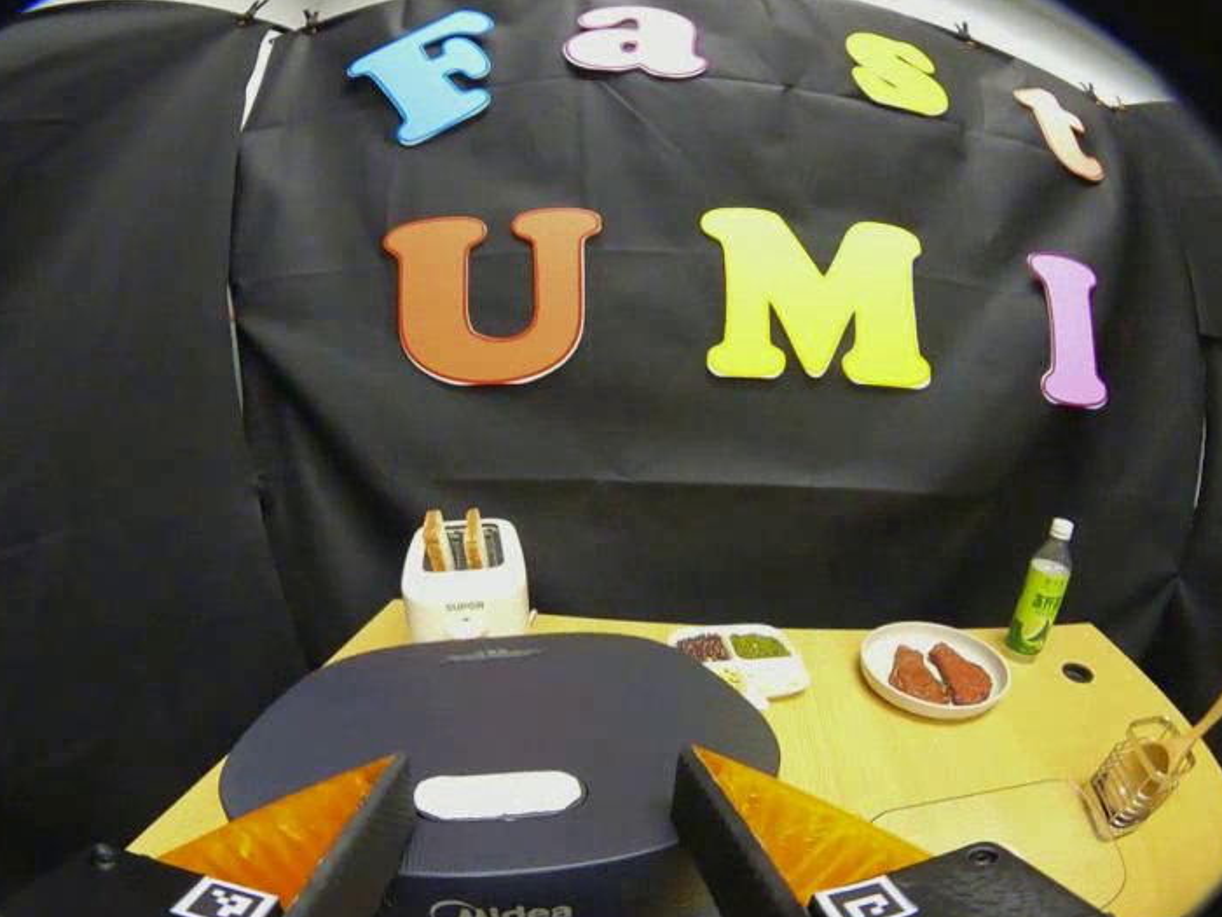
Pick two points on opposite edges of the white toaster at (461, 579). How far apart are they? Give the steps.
Real size ≈ 11.4 cm
Endpoints: (403, 585), (526, 574)
Apparent size = √((526 − 403)² + (585 − 574)²) = 123 px
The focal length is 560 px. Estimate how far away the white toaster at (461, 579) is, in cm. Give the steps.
Distance from the camera = focal length × real size ÷ apparent size = 560 × 11.4 ÷ 123 = 51.9 cm
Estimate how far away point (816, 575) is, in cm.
76.5
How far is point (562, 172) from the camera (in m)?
0.61
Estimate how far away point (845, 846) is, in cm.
8.8
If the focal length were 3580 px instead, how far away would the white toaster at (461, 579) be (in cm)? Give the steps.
Distance from the camera = focal length × real size ÷ apparent size = 3580 × 11.4 ÷ 123 = 331.8 cm
